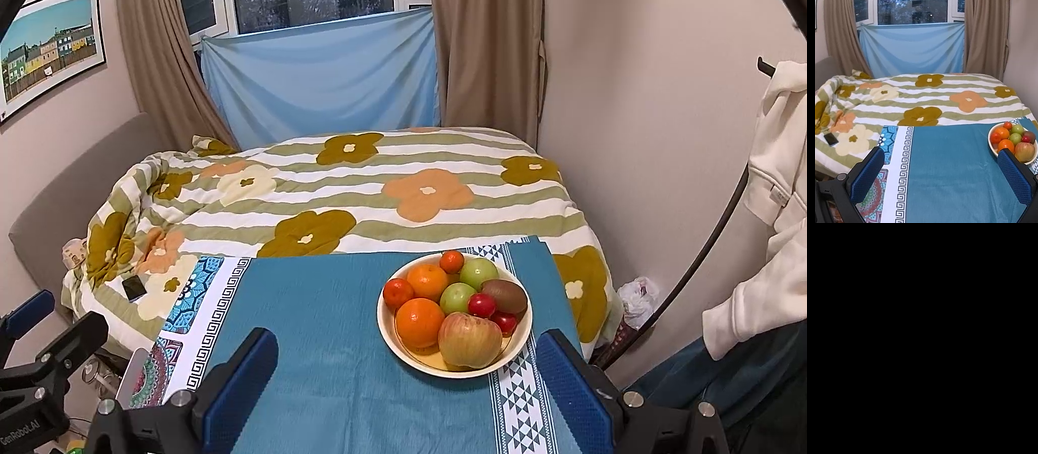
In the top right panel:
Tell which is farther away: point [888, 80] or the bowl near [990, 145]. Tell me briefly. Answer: Point [888, 80], by depth.
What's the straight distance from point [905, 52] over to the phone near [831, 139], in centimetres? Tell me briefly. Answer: Approximately 122.1 cm.
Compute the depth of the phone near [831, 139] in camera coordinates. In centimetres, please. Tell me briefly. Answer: Maybe 70.1 cm.
